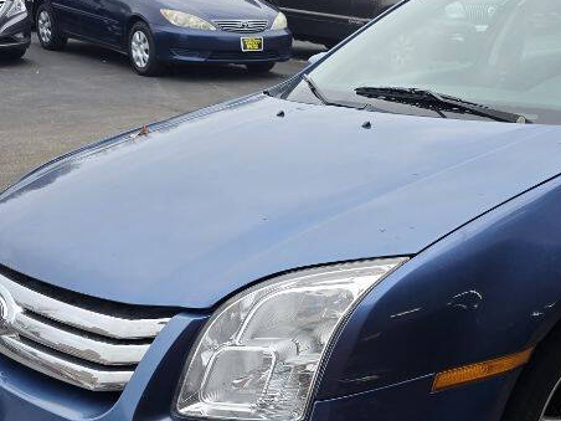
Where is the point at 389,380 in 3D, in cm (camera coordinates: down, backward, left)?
(34, -195, -21)

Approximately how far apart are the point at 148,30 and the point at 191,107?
7.03 ft

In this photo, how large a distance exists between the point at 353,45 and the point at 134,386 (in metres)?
2.08

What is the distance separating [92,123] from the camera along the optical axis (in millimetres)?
9262

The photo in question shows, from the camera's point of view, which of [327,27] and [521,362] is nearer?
[521,362]

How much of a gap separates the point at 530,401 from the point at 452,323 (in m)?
0.32

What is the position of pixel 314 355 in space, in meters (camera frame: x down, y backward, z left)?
(0.29, -1.96, -0.07)

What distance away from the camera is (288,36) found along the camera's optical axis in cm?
1210

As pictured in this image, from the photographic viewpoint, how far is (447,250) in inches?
79.9

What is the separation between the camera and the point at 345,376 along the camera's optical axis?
1.93 meters

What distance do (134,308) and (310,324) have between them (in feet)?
1.23

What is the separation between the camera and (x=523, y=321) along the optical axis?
2070mm

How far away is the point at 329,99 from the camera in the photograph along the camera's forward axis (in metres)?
3.27

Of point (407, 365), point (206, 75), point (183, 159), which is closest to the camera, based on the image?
point (407, 365)

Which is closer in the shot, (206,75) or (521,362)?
(521,362)

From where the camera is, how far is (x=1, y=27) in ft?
38.7

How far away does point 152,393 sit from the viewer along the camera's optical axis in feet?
6.59

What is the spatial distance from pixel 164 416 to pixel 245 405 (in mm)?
165

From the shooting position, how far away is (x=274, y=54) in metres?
11.9

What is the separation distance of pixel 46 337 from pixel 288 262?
570 mm

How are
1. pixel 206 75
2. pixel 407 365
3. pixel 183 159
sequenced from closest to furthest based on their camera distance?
pixel 407 365 < pixel 183 159 < pixel 206 75

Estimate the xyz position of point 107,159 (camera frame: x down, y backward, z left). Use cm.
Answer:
(-14, -291, 48)
